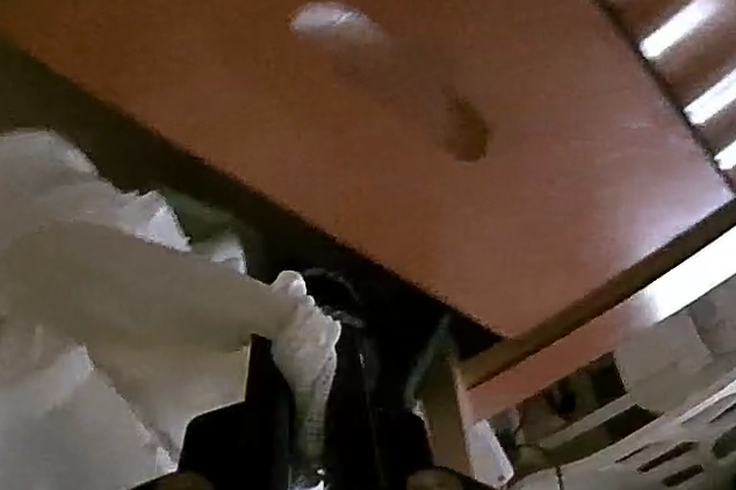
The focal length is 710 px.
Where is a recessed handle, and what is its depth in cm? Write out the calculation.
Pixel: (376, 64)
Endpoints: (377, 101), (418, 43)
Apparent size = √((418 − 377)² + (101 − 43)²) = 71 px
Real size ≈ 2.6 cm
Distance from the camera = focal length × real size ÷ apparent size = 710 × 2.6 ÷ 71 = 26.0 cm
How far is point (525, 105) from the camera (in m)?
0.26
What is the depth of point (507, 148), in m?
0.28
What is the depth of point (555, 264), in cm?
33.2
